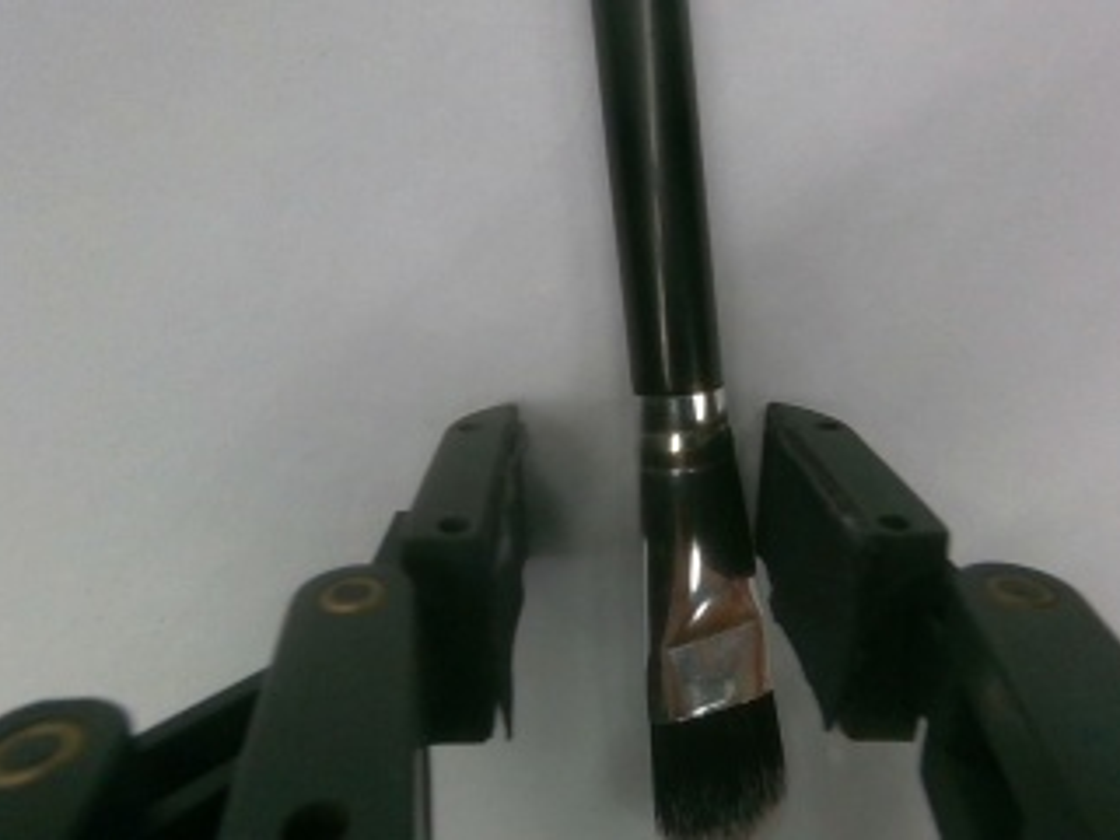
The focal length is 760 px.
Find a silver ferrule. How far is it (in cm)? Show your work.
Position in the image: (708, 624)
Edge pixels: (697, 393), (710, 712)
Apparent span = √((710 − 697)² + (712 − 393)²) = 319 px
Real span ≈ 3.7 cm
Depth = focal length × real span / apparent span = 760 × 3.7 / 319 = 8.8 cm
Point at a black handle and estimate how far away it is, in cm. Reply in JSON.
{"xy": [645, 61], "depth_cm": 7.8}
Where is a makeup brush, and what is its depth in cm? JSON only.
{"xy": [712, 708], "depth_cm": 8.9}
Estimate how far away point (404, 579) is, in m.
0.063
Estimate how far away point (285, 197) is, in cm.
10.0
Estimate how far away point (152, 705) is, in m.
0.112
